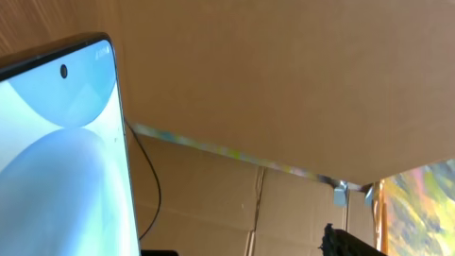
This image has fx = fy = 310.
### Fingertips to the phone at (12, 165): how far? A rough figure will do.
2 in

